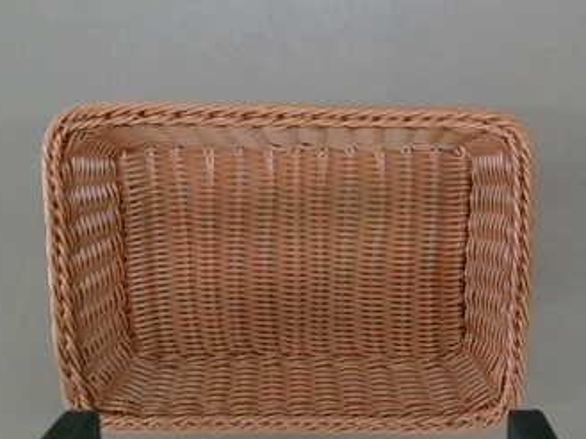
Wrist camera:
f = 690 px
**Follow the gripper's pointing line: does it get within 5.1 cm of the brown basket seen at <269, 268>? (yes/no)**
No.

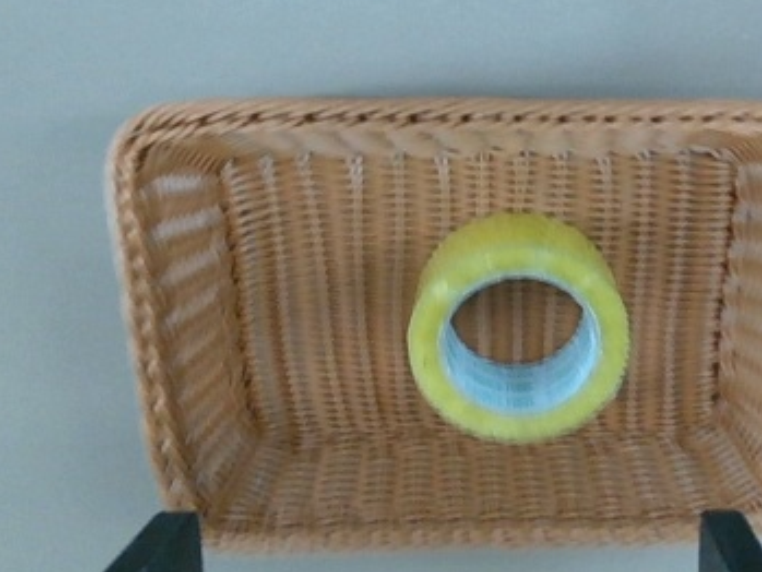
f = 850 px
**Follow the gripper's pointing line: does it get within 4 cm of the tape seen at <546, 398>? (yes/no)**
No.

